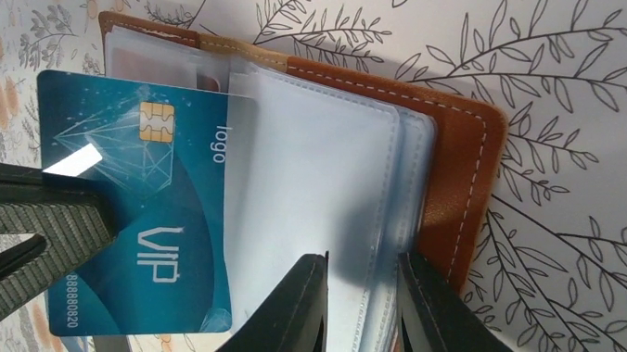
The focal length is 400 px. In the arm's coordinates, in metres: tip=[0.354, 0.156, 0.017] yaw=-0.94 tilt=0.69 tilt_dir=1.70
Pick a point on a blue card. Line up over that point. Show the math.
Blue card: pixel (133, 134)
Spot straight below the gripper: (370, 273)
Error right in the image ~ -0.059 m
Error up in the image ~ 0.033 m
Image right, in the arm's axes = (cos(yaw), sin(yaw)) = (cos(-0.94), sin(-0.94)) = (0.590, -0.808)
Image up, in the arm's axes = (-sin(yaw), cos(yaw)) = (0.808, 0.590)
Move = error right * image right + error up * image up = -0.059 * (0.590, -0.808) + 0.033 * (0.808, 0.590) = (-0.008, 0.067) m
New position = tip + move = (0.354, 0.156) + (-0.008, 0.067) = (0.346, 0.223) m
Distance to move = sqrt((-0.008)**2 + 0.067**2) = 0.067 m
Already lined up (within 0.02 m)? 0.067 >= 0.02, so no
